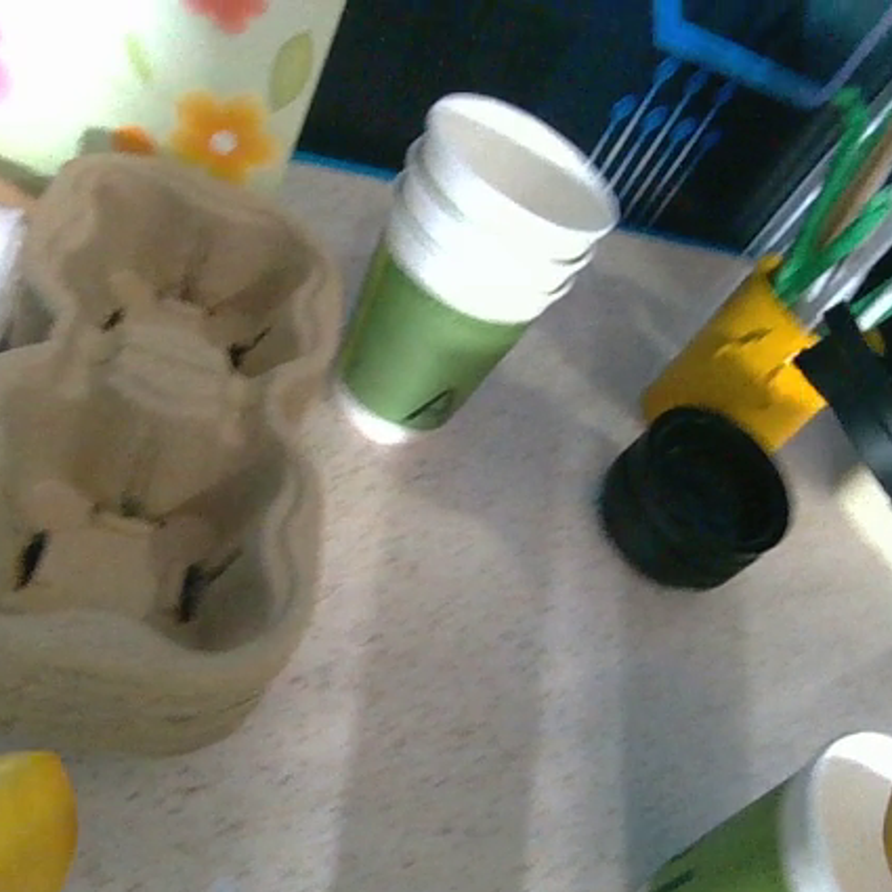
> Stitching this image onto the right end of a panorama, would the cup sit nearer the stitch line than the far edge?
no
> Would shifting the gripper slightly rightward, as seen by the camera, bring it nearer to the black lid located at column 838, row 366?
yes
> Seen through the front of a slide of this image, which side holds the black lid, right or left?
right
